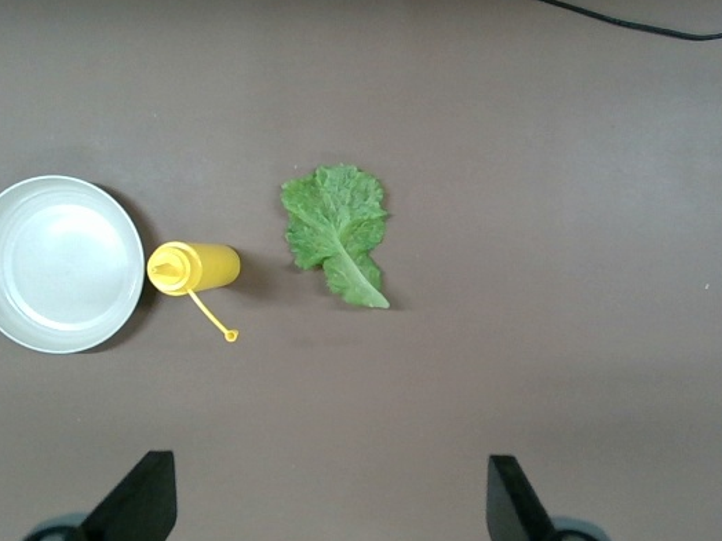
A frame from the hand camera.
(1) From the hand camera, give the lettuce leaf at (335, 209)'s vertical offset from the gripper centerline. (in cm) Reply in plain English.
Solution: For the arm to point straight at the lettuce leaf at (335, 209), its up/down shift in the gripper's own frame is 8.0 centimeters up.
(2) Test item: indicate whether the lettuce leaf at (335, 209) is located left or right of the gripper. Reply in plain English.
Solution: To line up with the lettuce leaf at (335, 209), the gripper must shift left.
(3) Determine the axial distance between the fingertips and the lettuce leaf at (335, 209). (in cm) Reply in plain English.
Solution: Projected onto the approach axis, the distance from the fingertips to the lettuce leaf at (335, 209) comes to 43.0 centimeters.
